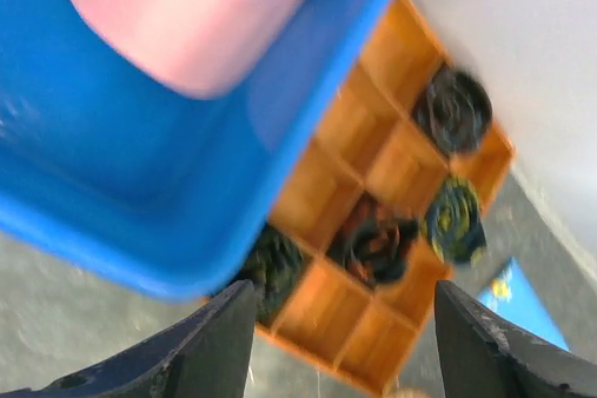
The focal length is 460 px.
Q1. Which vertical edge of the frame is the closest one to the blue bin at column 145, row 184, left or right?
A1. left

Q2. Pushing the blue bin at column 145, row 184 from its left side in the image, would it travel toward the middle or the edge of the photo?
A2. the middle

